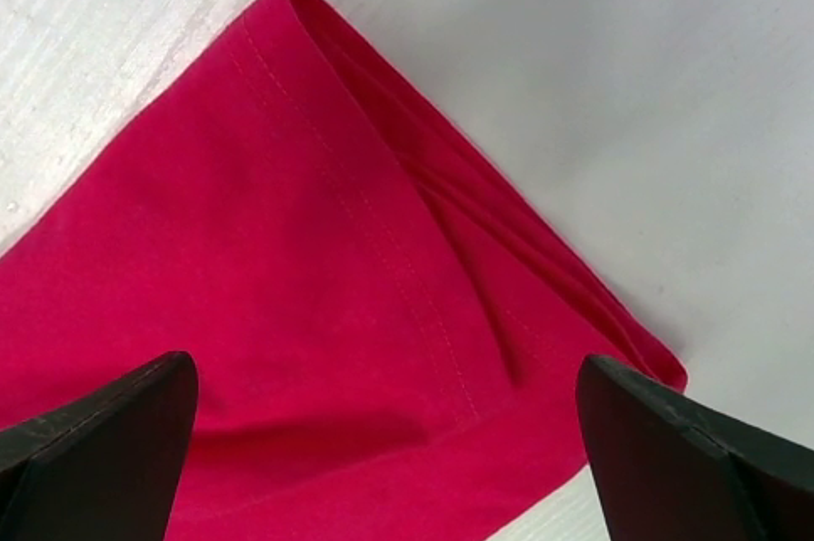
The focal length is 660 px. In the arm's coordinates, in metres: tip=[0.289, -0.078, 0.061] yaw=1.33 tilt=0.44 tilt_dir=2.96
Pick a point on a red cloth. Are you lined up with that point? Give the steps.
Red cloth: pixel (291, 225)
Spot straight below the gripper: (381, 263)
Offset right in the picture ≈ -0.027 m
Offset up in the picture ≈ 0.012 m
Picture right, in the arm's axes = (cos(yaw), sin(yaw)) = (cos(1.33), sin(1.33)) = (0.238, 0.971)
Picture up, in the arm's axes = (-sin(yaw), cos(yaw)) = (-0.971, 0.238)
Move = offset right * picture right + offset up * picture up = -0.027 * (0.238, 0.971) + 0.012 * (-0.971, 0.238) = (-0.018, -0.023) m
Goal = tip + move = (0.289, -0.078) + (-0.018, -0.023) = (0.271, -0.101) m
Length of the move = sqrt((-0.018)^2 + (-0.023)^2) = 0.029 m
Lined up (within 0.02 m)? 0.029 >= 0.02, so no
